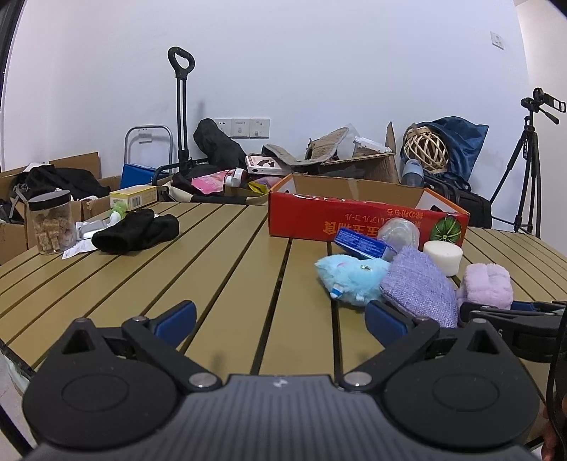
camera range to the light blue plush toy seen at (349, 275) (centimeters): 24.1
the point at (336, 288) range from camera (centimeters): 24.1
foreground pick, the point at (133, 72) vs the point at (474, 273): point at (474, 273)
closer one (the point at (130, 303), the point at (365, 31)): point at (130, 303)
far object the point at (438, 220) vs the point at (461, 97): point at (461, 97)
